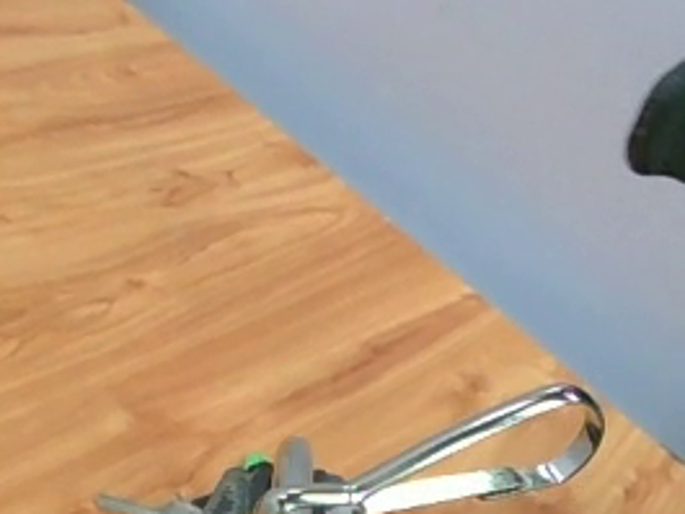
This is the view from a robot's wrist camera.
Is the spot at (179, 37) nearer the camera than the spot at (52, 375) is? Reply YES or NO.
=> NO
Can you tell how far the spot at (484, 21) is from the camera? (in centimetres) Tell me briefly.
=> About 85.4 cm from the camera.
Let me know the depth of the spot at (407, 262). (in centimetres) Tell me briefly.
=> Estimated at 81.7 cm.
